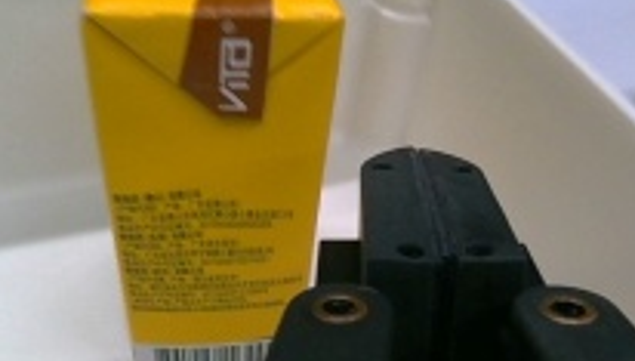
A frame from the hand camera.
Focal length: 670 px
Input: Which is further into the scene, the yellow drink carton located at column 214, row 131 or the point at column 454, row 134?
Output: The point at column 454, row 134.
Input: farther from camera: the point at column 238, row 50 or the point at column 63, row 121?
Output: The point at column 63, row 121.
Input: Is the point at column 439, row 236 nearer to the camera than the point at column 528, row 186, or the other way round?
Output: The point at column 439, row 236.
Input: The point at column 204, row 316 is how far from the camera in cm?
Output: About 15.4 centimetres.
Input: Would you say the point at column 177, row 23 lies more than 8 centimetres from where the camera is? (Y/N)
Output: Y.
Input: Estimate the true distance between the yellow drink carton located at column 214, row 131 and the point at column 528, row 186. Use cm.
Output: About 9.6 centimetres.
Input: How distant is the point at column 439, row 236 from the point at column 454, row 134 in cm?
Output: About 13.3 centimetres.
